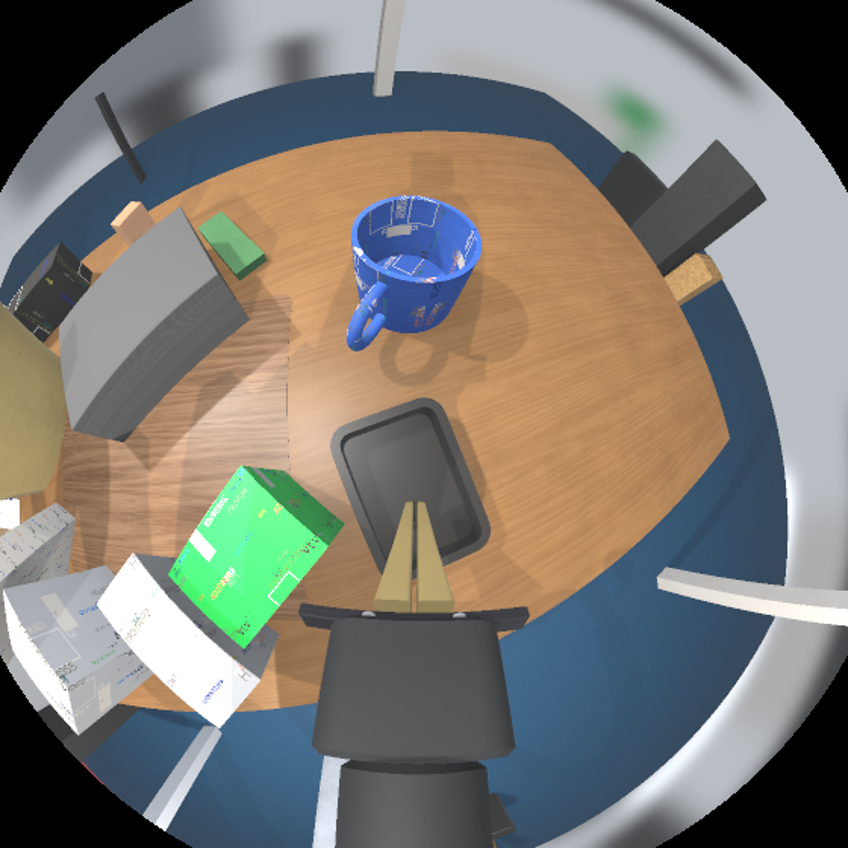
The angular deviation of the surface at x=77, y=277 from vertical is 0°.
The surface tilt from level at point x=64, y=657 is 90°.
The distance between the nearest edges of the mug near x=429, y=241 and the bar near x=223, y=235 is 102 millimeters.
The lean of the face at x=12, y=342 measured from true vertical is 9°.
